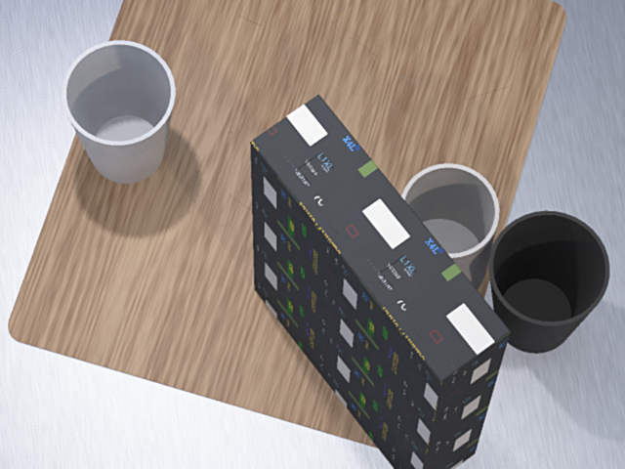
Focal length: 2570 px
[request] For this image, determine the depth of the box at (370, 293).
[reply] 1.6 metres
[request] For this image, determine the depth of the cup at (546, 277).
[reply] 1.9 metres
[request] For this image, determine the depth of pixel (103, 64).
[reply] 1.9 metres
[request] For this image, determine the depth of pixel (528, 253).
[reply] 1.9 metres
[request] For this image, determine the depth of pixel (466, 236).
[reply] 1.9 metres
